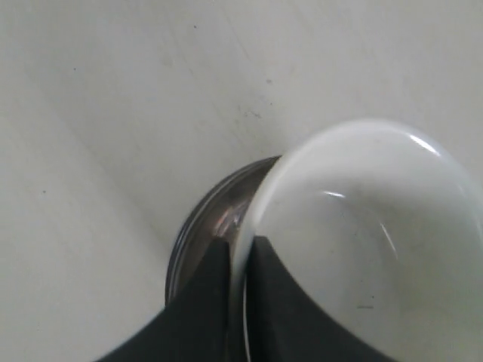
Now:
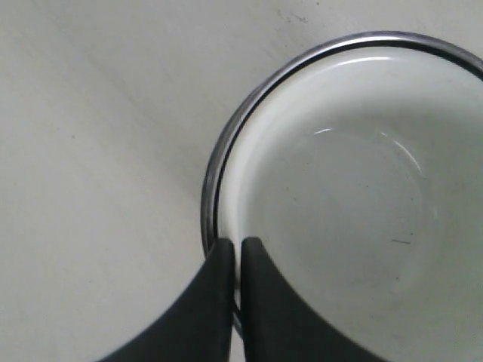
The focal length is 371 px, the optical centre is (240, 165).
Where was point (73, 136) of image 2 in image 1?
[44, 192]
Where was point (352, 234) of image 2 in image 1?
hidden
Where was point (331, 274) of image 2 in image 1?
hidden
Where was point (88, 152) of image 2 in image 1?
[55, 207]
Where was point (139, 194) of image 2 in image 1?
[96, 249]
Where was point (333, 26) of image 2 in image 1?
[282, 123]
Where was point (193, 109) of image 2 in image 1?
[155, 179]
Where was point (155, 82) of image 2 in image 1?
[126, 152]
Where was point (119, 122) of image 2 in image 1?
[88, 183]
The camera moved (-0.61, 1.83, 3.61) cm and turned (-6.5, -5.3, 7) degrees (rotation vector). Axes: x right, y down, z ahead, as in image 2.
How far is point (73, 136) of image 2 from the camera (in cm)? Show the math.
Match in image 1: (44, 192)
Lens distortion: small
Without the rotation = (44, 192) rotated by (6.5, 5.3, -7) degrees = (89, 170)
Shift in y = 170 − 136 = 34 px
Pixels from centre = 170 − 165 = 5 px
Depth = (focal length × move down − pixels from centre × move ahead) ÷ shift = (371 × 1.83 − 5 × 3.61) ÷ 34 = (678.93 − 18.05) ÷ 34 = 660.88 ÷ 34 = 19.4 cm
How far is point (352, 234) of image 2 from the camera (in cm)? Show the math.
Match in image 1: hidden, so can't triangulate
Depth by eye ≈ 19.1 cm
